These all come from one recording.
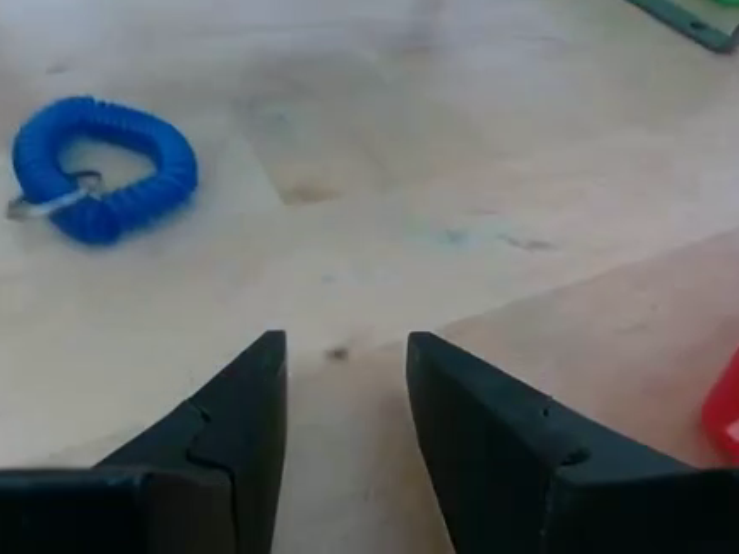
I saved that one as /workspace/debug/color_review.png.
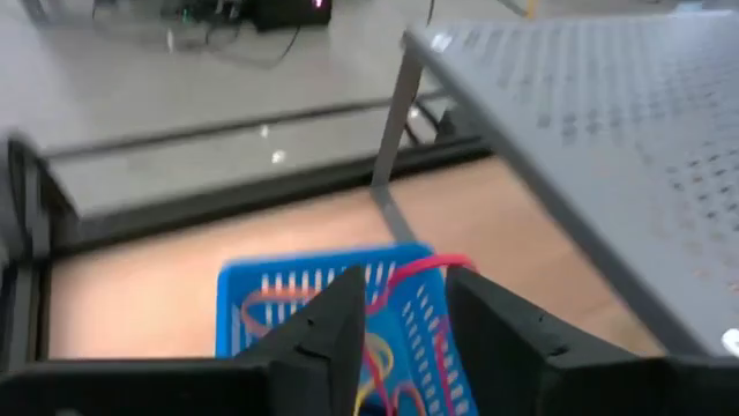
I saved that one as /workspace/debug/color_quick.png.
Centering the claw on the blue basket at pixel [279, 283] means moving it 60 millimetres to the left and 48 millimetres down.
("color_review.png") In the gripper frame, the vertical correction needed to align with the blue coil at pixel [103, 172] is 26 millimetres up.
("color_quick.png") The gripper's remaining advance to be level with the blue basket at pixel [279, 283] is 77 millimetres.
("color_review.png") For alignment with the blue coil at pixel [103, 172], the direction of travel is left.
